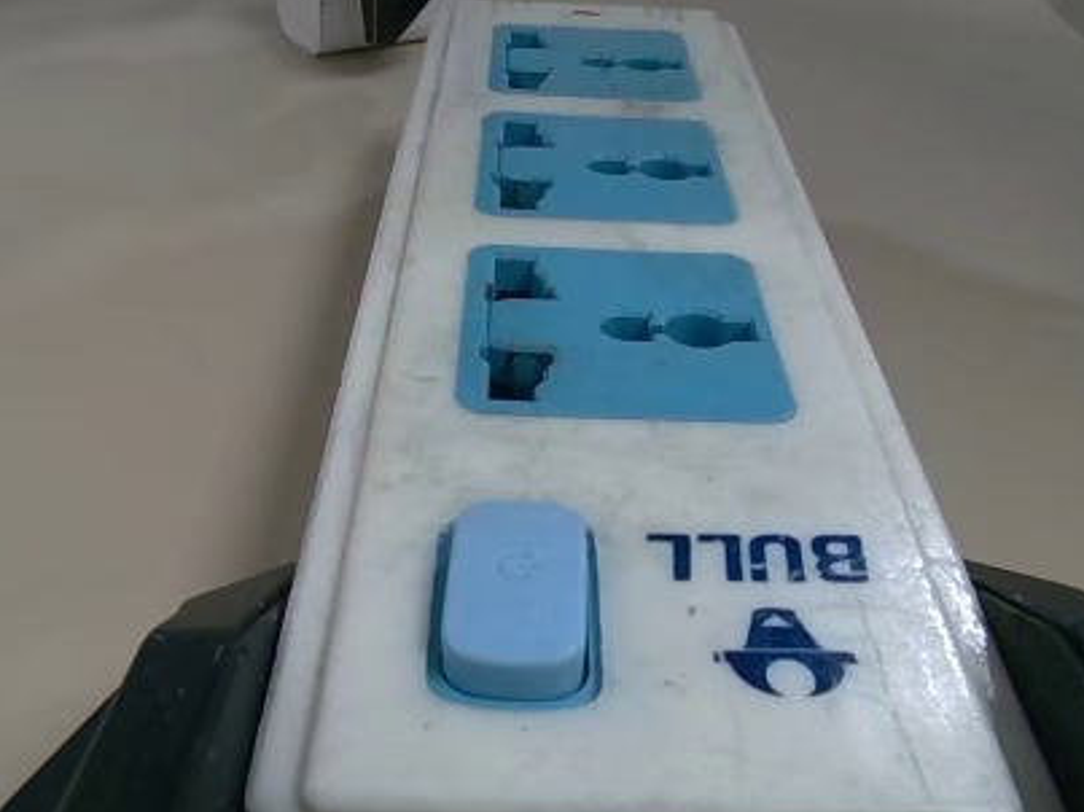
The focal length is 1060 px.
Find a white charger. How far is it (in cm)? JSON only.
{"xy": [649, 732], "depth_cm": 7.5}
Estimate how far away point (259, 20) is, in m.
0.260
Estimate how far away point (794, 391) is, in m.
0.106
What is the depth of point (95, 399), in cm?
14.7
